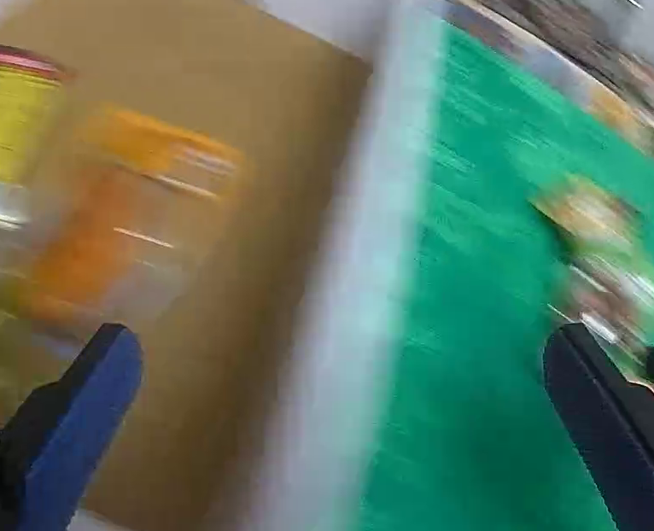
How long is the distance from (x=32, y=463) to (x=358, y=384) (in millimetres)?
140

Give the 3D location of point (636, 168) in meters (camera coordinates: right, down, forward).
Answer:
(0.447, -0.125, 0.656)

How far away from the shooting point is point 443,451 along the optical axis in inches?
11.51

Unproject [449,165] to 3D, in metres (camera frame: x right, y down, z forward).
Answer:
(0.109, -0.087, 0.450)

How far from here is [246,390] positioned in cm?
26.0

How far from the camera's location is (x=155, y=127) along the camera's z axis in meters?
0.328

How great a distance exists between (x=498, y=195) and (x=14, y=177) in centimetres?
38.9

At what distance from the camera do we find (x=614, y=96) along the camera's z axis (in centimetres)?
103.0

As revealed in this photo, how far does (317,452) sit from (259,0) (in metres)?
0.442

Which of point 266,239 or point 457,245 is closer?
point 266,239

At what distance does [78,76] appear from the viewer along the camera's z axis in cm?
32.2

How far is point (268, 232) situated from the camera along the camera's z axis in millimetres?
325

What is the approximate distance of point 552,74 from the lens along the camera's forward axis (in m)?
0.914

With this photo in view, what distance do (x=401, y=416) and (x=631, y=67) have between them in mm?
1282

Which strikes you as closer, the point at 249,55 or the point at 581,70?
the point at 249,55

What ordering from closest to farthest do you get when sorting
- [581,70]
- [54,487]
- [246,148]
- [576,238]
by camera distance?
[54,487] < [246,148] < [576,238] < [581,70]

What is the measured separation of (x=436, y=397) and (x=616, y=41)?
4.418ft

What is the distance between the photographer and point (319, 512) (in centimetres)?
16.2

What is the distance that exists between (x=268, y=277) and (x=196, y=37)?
0.230 metres

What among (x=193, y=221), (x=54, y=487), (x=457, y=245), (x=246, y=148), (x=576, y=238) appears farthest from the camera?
(x=576, y=238)

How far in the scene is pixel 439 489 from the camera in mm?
277

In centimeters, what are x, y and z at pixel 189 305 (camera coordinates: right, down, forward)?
(-7.3, 2.2, 27.4)
